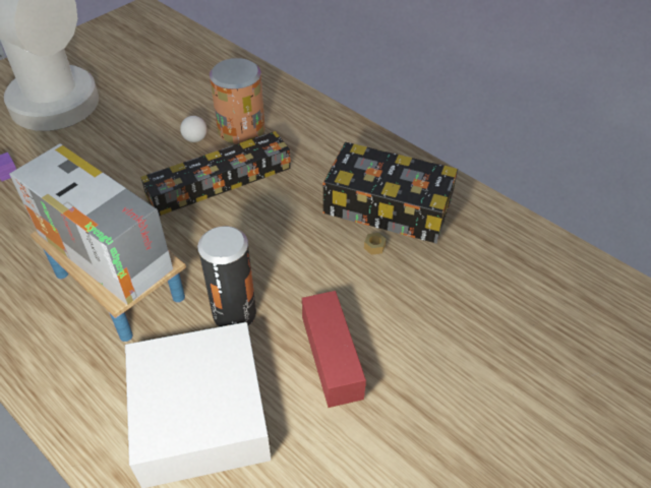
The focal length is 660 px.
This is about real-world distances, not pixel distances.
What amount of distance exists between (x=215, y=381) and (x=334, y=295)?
17.4cm

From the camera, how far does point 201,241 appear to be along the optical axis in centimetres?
69.9

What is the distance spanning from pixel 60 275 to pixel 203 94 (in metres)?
0.415

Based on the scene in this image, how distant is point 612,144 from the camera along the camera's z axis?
2.069 meters

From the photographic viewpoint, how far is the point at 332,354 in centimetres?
71.3

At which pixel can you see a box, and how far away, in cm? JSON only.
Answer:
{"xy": [389, 191], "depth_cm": 85.7}

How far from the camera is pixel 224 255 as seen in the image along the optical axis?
0.686 m

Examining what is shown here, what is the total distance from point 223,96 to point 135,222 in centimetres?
33.7

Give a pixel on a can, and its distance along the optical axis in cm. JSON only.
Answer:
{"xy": [237, 100], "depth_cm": 94.3}

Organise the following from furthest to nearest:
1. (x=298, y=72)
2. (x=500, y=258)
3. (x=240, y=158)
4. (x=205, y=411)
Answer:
1. (x=298, y=72)
2. (x=240, y=158)
3. (x=500, y=258)
4. (x=205, y=411)

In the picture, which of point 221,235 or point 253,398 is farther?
point 221,235

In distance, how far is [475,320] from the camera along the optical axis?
79.6 centimetres

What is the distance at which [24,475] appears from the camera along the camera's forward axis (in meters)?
1.358

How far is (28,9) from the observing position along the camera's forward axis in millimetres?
892

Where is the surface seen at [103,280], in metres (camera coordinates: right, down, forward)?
(-0.245, 0.040, 0.723)

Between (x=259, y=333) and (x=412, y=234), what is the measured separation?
9.81 inches

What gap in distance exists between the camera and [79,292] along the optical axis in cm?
82.0

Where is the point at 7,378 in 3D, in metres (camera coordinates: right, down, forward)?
(-0.358, 0.152, 0.739)

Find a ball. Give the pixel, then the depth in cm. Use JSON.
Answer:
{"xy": [193, 128], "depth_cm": 98.4}

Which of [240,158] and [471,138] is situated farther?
[471,138]
